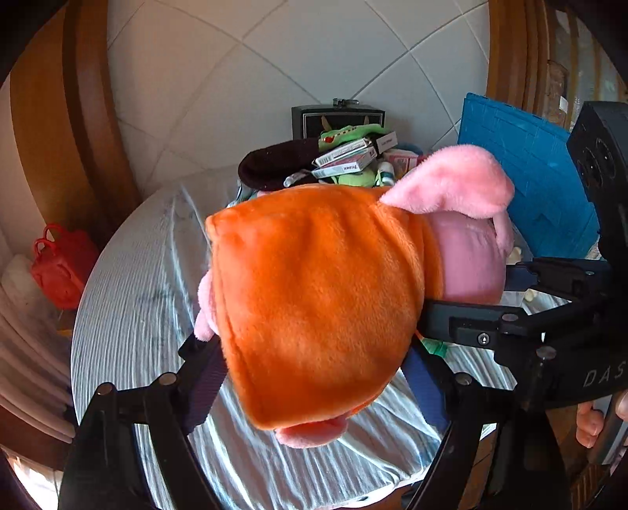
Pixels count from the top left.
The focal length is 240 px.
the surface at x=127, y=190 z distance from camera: 55.5 cm.
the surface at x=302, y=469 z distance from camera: 17.5 cm.
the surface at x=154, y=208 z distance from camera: 54.6 cm.
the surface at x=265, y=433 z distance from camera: 20.3 cm.
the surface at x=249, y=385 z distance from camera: 6.5 cm.
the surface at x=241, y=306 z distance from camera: 7.0 cm.
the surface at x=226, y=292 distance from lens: 7.1 cm.
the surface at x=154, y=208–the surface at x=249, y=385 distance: 66.3 cm.
